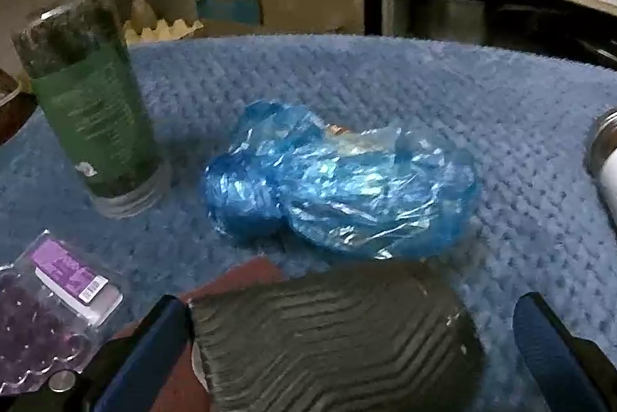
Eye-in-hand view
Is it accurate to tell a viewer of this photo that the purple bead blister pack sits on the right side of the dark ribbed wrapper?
No
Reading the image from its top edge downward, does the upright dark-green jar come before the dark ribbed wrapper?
Yes
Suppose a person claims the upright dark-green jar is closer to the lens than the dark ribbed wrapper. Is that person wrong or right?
Wrong
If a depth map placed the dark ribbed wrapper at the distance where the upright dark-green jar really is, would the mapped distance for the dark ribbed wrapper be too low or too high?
Too high
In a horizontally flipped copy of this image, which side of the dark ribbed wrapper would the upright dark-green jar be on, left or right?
Right
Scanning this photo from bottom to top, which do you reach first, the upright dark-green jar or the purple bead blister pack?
The purple bead blister pack
